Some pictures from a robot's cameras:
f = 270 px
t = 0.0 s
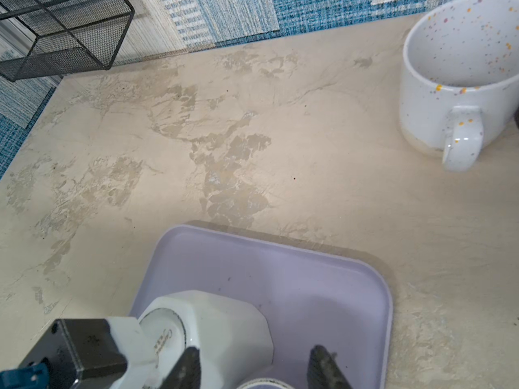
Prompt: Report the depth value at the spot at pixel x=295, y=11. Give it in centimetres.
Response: 44.2

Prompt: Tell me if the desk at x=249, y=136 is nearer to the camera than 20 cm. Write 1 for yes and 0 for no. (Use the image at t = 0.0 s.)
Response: 0

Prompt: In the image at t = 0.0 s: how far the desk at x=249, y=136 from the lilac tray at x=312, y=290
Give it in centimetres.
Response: 21.0

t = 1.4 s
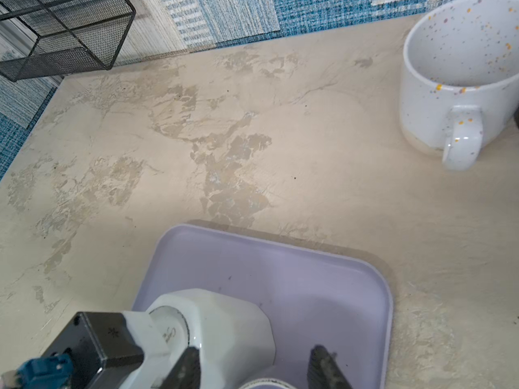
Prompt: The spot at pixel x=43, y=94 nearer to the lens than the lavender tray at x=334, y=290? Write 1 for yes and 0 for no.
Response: 0

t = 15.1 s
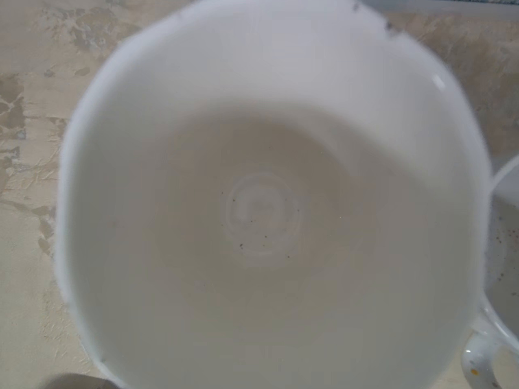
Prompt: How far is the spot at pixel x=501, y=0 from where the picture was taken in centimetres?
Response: 24.5

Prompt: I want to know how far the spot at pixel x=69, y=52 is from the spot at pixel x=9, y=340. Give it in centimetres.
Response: 23.0

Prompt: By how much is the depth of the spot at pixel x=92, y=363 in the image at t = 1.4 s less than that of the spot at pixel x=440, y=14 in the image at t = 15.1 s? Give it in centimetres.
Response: 11.8

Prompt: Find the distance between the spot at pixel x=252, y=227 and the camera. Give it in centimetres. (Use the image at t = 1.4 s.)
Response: 31.9

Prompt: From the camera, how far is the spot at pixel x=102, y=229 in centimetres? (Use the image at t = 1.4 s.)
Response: 41.3

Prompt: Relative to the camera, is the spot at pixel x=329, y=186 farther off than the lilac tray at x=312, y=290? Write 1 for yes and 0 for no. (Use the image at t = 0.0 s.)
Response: 1

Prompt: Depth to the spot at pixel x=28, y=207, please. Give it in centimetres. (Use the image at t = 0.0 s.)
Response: 51.5

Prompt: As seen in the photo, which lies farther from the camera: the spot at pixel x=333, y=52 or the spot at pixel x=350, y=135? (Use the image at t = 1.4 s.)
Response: spot at pixel x=333, y=52

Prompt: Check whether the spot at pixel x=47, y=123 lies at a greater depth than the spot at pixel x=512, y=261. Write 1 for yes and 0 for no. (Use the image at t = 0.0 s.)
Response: 1

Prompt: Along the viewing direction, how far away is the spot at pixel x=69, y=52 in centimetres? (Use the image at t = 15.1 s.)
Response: 24.0

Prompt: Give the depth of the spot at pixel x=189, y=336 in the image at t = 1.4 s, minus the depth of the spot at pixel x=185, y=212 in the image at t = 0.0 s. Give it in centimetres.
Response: -19.5

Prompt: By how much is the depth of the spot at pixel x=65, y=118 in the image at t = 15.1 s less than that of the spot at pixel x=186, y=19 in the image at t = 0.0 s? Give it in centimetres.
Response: 27.5

